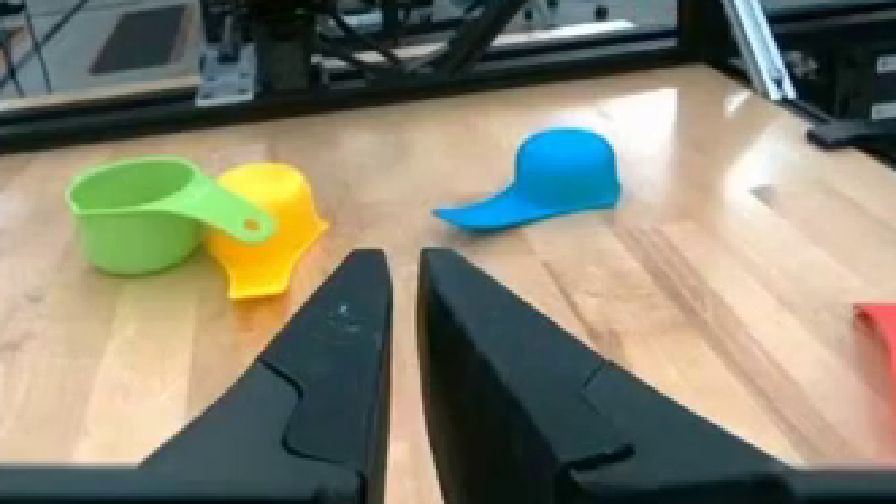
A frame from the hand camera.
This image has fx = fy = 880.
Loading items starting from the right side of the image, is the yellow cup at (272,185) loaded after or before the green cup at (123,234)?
before
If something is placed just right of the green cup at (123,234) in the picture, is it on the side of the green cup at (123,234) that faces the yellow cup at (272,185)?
yes
